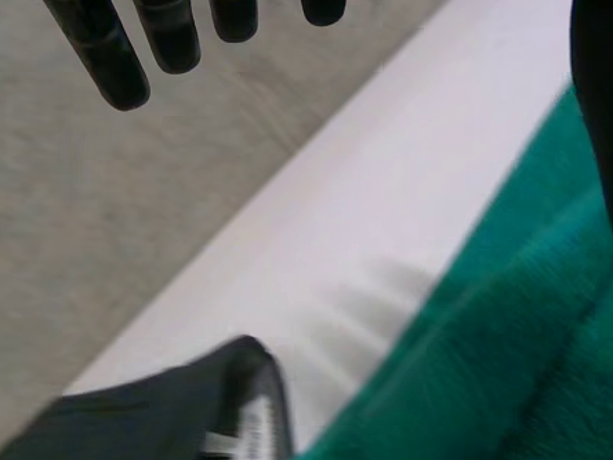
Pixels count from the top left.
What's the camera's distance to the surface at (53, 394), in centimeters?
approximately 60.9 centimeters

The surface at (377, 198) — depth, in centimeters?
approximately 39.4 centimeters

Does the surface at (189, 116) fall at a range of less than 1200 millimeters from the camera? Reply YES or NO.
YES

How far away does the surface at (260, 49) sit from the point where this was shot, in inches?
approximately 25.3 inches

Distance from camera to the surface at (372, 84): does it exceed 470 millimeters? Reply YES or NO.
YES

